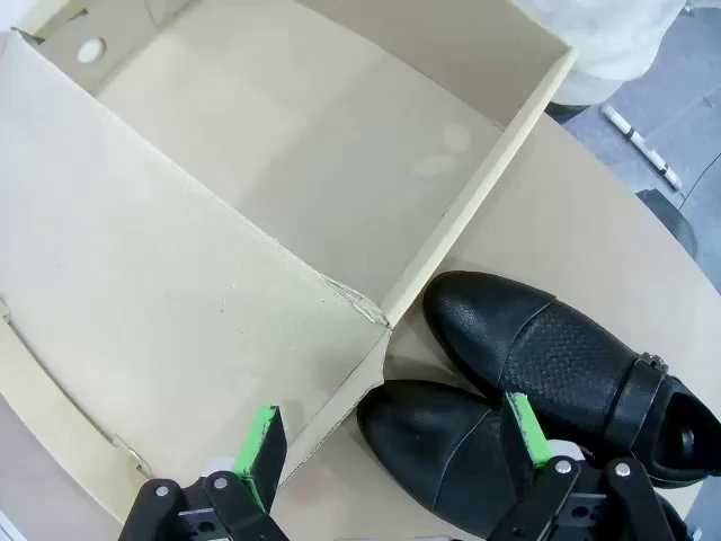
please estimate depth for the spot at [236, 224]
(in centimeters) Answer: Roughly 16.1 centimeters from the viewpoint.
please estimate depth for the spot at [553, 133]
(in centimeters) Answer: Roughly 32.3 centimeters from the viewpoint.
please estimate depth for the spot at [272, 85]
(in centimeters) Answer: Roughly 30.4 centimeters from the viewpoint.
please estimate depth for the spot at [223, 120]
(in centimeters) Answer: Roughly 29.6 centimeters from the viewpoint.
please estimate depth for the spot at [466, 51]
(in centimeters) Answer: Roughly 26.1 centimeters from the viewpoint.
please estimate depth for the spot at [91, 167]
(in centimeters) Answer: Roughly 17.2 centimeters from the viewpoint.
